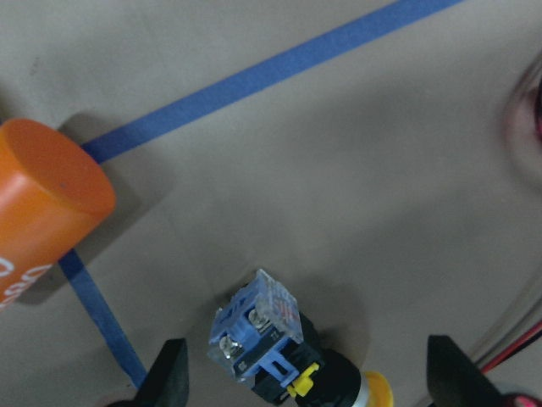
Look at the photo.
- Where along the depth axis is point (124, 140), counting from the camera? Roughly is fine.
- 16 centimeters
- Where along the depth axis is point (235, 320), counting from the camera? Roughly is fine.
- 16 centimeters
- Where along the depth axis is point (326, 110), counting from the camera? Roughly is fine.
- 16 centimeters
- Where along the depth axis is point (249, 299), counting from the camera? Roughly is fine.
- 16 centimeters
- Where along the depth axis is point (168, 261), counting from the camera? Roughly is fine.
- 18 centimeters
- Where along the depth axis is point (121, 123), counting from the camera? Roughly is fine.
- 16 centimeters
